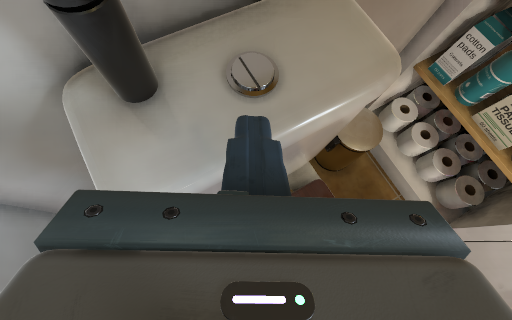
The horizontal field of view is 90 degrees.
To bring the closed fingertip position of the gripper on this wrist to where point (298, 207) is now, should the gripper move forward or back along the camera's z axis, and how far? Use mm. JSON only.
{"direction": "back", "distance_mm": 87}

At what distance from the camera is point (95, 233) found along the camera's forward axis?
0.06 meters

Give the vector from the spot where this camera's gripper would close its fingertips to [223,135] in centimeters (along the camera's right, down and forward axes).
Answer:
(-2.8, -0.4, 7.7)

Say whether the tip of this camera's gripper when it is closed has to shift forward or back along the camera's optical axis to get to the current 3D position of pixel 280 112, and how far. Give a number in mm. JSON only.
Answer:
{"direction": "forward", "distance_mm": 89}

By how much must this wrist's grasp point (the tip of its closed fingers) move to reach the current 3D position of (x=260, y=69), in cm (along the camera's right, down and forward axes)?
(0.7, -7.1, 9.3)

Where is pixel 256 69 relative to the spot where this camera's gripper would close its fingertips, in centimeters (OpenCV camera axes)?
(0.3, -7.1, 9.2)

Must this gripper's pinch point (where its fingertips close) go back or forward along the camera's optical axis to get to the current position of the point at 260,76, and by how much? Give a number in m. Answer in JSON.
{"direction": "forward", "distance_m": 0.090}

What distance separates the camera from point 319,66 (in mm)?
273

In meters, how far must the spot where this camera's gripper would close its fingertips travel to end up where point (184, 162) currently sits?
0.09

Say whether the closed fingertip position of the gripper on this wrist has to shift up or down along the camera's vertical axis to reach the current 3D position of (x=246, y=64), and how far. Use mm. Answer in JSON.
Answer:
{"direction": "up", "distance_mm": 77}

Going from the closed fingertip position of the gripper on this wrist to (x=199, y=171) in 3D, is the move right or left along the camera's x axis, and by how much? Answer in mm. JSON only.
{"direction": "left", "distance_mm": 48}

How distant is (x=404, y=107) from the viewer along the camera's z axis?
1.00m

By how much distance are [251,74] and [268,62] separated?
23 mm

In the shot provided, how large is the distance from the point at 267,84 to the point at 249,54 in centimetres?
3.9

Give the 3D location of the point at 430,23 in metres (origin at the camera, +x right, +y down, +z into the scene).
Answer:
(0.447, -0.350, 0.653)

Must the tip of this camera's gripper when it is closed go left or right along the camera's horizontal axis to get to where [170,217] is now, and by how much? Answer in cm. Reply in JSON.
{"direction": "left", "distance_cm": 2.1}

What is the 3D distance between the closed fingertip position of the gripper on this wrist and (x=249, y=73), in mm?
117

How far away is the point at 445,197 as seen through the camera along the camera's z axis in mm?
941

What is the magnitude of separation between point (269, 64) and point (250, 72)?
22 mm

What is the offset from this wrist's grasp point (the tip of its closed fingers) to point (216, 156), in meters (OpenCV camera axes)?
(-0.034, 0.016, 0.070)
